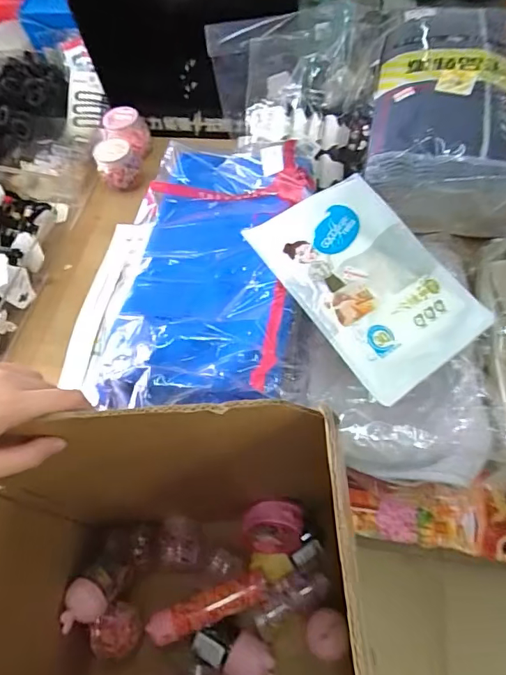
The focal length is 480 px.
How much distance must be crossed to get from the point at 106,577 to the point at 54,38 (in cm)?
86.4

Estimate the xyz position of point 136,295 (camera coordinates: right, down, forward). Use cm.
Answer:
(-12.1, -4.5, 50.2)

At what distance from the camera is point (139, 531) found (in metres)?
0.70

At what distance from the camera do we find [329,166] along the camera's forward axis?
25.35 inches

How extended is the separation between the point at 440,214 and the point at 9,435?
492 mm

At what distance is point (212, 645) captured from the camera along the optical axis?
2.010ft

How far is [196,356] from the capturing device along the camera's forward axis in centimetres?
41.4

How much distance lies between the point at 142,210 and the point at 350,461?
380mm

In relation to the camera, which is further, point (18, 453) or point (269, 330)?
point (269, 330)

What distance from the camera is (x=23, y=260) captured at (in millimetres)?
637

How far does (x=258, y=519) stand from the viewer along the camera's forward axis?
0.61 m

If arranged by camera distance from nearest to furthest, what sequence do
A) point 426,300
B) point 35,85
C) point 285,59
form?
point 426,300
point 285,59
point 35,85

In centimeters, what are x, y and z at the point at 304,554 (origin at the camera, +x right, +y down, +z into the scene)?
(7.2, 29.6, 66.0)

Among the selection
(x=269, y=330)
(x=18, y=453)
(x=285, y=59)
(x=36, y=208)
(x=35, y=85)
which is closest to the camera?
(x=18, y=453)

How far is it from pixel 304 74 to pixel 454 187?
236 mm

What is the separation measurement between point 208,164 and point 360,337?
0.32m

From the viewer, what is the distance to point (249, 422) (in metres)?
0.35

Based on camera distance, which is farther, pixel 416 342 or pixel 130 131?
pixel 130 131

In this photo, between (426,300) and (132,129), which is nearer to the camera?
(426,300)

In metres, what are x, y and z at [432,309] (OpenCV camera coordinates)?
(0.182, -0.028, 0.476)

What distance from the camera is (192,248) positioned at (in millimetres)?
543

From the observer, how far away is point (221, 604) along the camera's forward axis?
616 millimetres

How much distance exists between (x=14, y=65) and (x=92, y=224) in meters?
0.36
